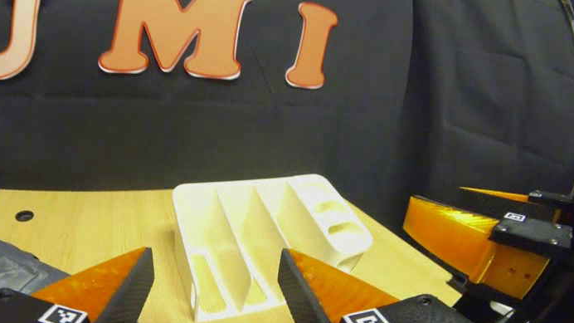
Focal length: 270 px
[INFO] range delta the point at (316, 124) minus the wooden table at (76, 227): 443 millimetres
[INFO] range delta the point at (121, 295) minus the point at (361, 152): -993 millimetres
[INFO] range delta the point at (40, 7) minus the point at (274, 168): -562 millimetres
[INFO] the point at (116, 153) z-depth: 599 millimetres
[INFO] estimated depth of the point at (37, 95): 420 millimetres
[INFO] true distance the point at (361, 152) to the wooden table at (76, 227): 1019 millimetres
